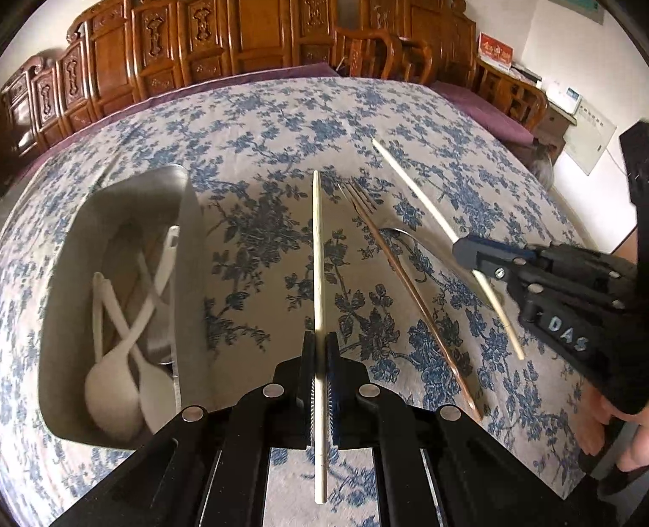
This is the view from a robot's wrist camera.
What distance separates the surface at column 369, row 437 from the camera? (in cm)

5.8 centimetres

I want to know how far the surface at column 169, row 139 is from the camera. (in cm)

31.1 centimetres

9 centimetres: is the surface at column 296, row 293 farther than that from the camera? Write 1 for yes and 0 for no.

1

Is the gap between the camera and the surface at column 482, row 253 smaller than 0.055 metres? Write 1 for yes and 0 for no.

0

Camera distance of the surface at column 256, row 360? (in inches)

6.1 inches

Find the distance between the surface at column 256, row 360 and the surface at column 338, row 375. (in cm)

9.2 centimetres

